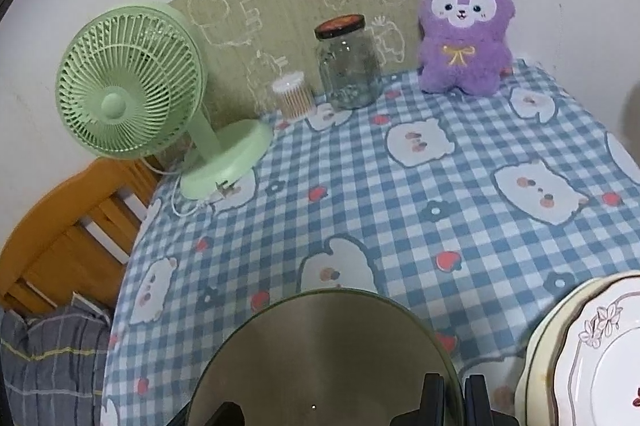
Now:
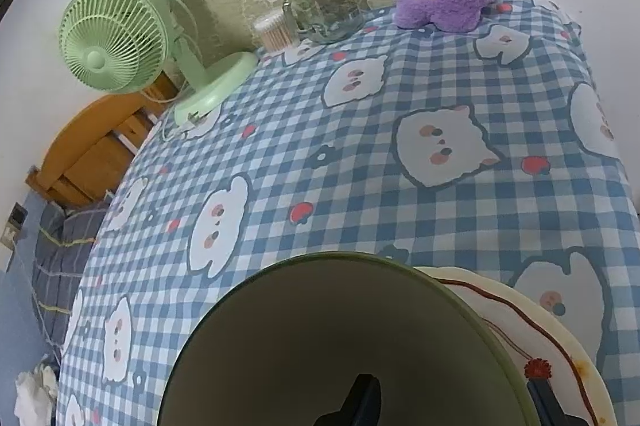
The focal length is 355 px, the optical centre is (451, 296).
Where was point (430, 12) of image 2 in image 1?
[462, 77]
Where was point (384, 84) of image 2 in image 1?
[456, 144]
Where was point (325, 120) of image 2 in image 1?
[414, 178]
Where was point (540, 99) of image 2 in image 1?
[586, 149]
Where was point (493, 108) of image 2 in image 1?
[558, 160]
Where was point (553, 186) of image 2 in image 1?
[631, 211]
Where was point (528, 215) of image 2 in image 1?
[629, 234]
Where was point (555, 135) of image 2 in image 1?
[612, 175]
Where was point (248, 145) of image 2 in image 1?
[329, 208]
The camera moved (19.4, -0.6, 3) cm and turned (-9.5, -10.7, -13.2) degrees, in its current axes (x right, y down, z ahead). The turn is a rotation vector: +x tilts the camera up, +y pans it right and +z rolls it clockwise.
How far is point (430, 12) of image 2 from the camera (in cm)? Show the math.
Same point in image 1: (462, 77)
Lens distortion: too large to triangulate
Depth ≈ 33.3 cm
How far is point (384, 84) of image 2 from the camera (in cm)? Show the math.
Same point in image 1: (456, 144)
Lens distortion: too large to triangulate
Depth ≈ 32.4 cm
